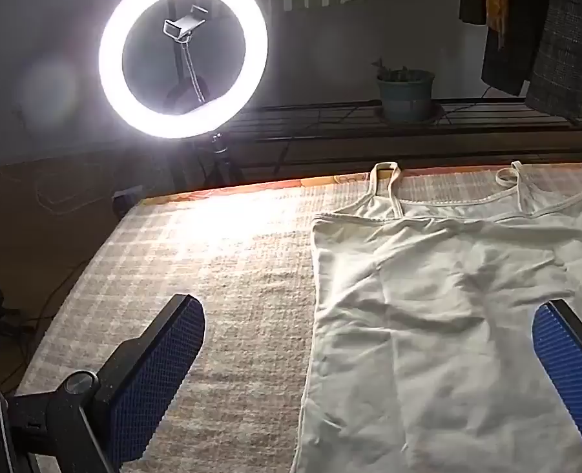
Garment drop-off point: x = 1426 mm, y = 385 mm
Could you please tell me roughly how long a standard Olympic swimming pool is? A standard Olympic swimming pool is 50 metres long.
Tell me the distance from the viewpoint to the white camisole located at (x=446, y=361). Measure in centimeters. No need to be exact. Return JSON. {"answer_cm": 30}
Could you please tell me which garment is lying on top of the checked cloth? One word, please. Camisole
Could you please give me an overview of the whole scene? A white strappy top is spread out on a table with a checked cloth, and two blue-padded gripper fingers reach in from the sides. A bright ring light shines from behind the table. In the dim background there is a potted plant on a dark rack, with some dark clothes hanging at the right.
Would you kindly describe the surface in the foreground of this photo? It is a table covered with a pale checked cloth.
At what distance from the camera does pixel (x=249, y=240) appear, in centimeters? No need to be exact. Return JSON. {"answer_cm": 51}
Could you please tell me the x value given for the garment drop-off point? 1426 mm
